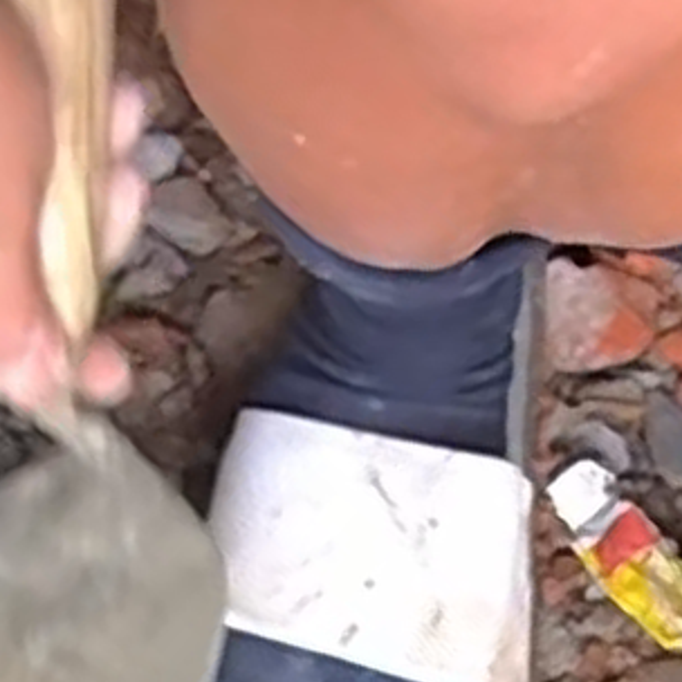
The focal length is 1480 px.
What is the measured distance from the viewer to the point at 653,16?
183 millimetres

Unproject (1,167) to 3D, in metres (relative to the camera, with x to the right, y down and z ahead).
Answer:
(-0.079, -0.041, 0.358)

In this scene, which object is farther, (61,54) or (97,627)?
(97,627)

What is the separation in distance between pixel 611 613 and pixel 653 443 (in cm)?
8.6

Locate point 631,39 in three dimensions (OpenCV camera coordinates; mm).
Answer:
(37, -38, 186)

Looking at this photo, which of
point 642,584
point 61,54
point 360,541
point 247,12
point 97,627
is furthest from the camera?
point 642,584

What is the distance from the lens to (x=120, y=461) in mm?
417

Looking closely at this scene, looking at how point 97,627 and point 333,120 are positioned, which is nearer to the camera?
point 333,120

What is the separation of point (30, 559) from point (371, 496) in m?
0.103

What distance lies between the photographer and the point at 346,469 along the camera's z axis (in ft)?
1.518

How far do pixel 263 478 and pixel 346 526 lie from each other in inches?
1.42

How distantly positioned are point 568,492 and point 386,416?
101mm

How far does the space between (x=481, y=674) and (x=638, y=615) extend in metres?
0.072

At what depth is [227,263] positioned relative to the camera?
0.614 meters

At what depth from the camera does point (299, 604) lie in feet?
1.525

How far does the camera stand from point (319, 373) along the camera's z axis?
482mm

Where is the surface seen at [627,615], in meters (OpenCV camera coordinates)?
(0.100, 0.096, 0.509)

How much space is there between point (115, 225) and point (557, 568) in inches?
8.51

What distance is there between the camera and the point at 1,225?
35.9cm

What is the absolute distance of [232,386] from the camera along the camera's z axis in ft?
1.883

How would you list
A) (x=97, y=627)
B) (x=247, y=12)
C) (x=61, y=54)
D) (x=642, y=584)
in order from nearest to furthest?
1. (x=247, y=12)
2. (x=61, y=54)
3. (x=97, y=627)
4. (x=642, y=584)

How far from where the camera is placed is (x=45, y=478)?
1.403 ft
